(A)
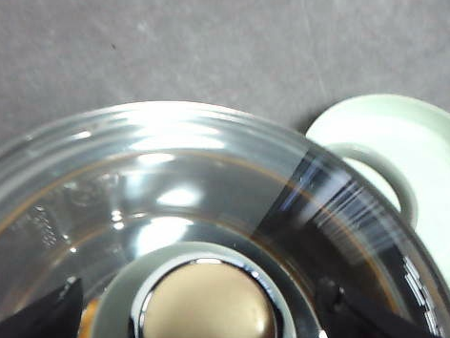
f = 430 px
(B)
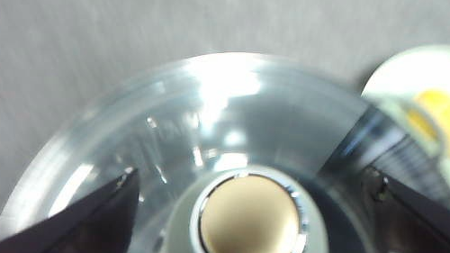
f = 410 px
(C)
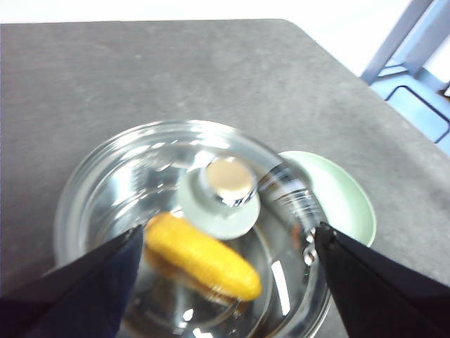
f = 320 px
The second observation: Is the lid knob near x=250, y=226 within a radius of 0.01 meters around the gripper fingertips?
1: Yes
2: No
2
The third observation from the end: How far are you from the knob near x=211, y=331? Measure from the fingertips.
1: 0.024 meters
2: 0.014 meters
2
